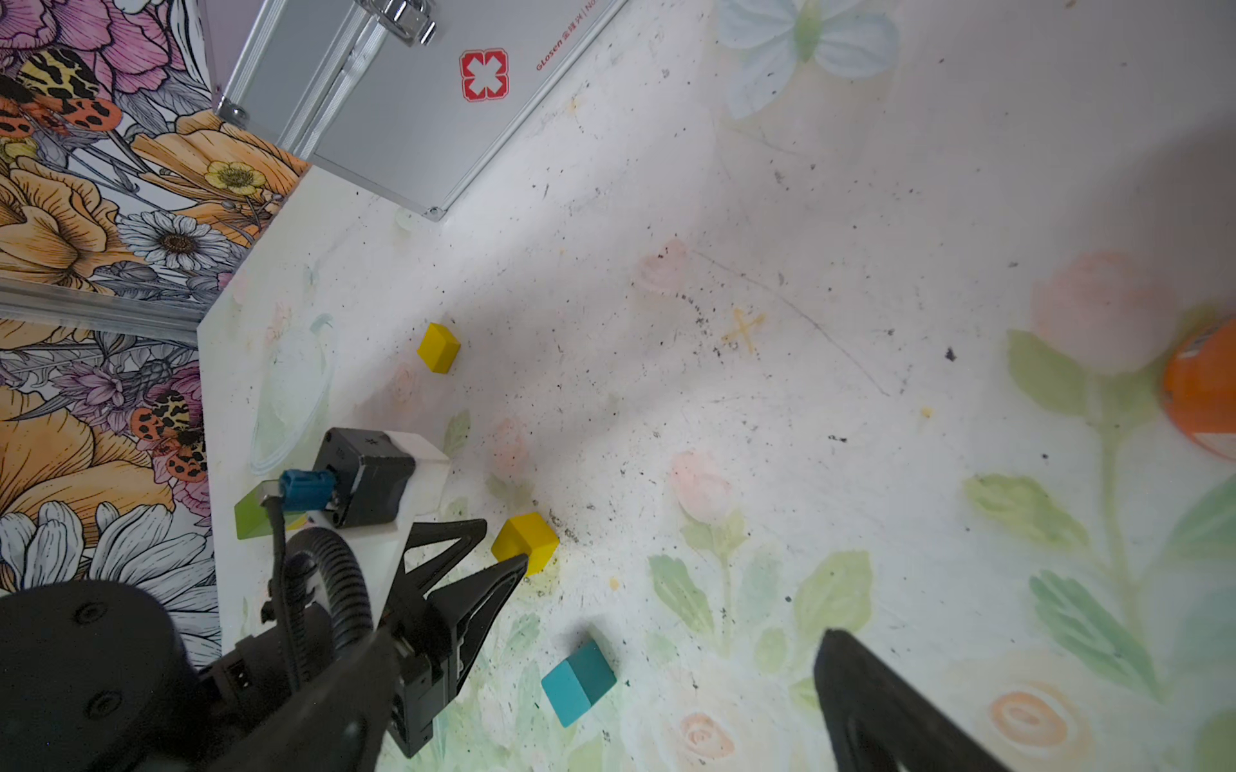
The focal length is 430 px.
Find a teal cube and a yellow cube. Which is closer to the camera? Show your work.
Teal cube: pixel (581, 679), depth ≈ 26.9 cm
Yellow cube: pixel (525, 537), depth ≈ 29.6 cm
Comparison: 26.9 < 29.6
Closer: teal cube
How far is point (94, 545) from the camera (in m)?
0.619
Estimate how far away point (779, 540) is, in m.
0.236
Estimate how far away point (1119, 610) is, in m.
0.168
